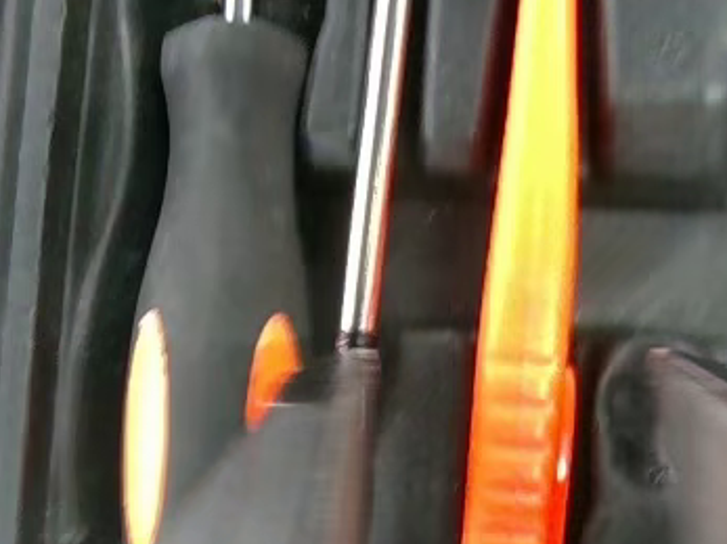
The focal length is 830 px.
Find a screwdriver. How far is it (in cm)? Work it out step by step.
Location: (520, 442)
Opposite edges: (484, 293), (572, 299)
Size in the image = sqrt((572 - 484)^2 + (299 - 293)^2) = 88 px
Actual size: about 1.0 cm
Depth = focal length * actual size / size in the image = 830 * 1.0 / 88 = 9.4 cm
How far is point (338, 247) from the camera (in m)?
0.11
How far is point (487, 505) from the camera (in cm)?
9.6
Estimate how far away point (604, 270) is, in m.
0.11
